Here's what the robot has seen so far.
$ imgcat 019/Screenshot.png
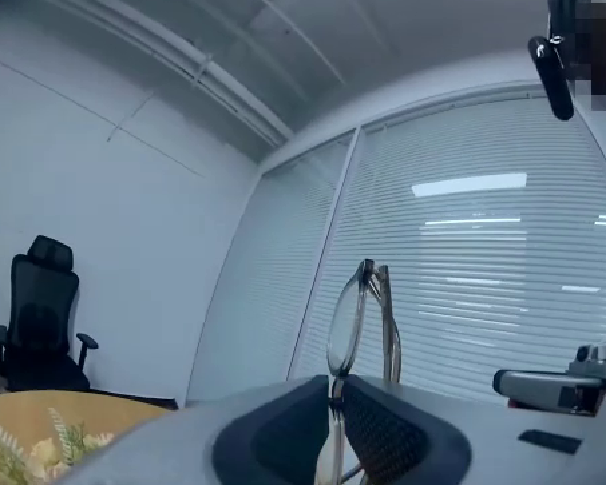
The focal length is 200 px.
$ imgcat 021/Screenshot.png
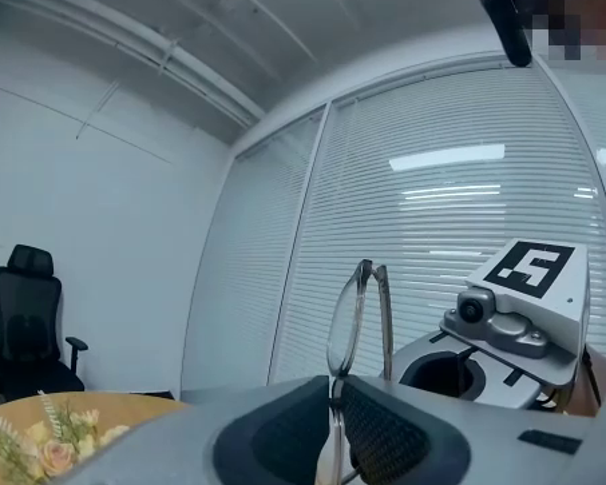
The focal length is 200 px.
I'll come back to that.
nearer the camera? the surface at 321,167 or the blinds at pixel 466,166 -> The blinds at pixel 466,166 is the nearer one.
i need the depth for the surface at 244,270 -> About 111.5 centimetres from the camera.
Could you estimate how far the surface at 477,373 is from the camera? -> 7.3 centimetres.
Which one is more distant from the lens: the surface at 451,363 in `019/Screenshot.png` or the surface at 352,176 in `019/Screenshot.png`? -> The surface at 352,176 in `019/Screenshot.png` is deeper.
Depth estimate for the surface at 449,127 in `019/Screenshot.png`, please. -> It's roughly 75.4 centimetres from the lens.
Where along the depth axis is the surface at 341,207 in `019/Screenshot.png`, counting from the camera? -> About 96.8 centimetres.
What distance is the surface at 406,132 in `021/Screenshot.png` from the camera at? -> Roughly 74.1 centimetres.
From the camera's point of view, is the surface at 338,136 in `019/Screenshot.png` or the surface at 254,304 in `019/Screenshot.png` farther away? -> The surface at 338,136 in `019/Screenshot.png` is further.
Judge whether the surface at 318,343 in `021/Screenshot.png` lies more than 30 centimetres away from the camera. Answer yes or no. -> yes
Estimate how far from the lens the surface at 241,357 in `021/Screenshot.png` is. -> About 89.9 centimetres.
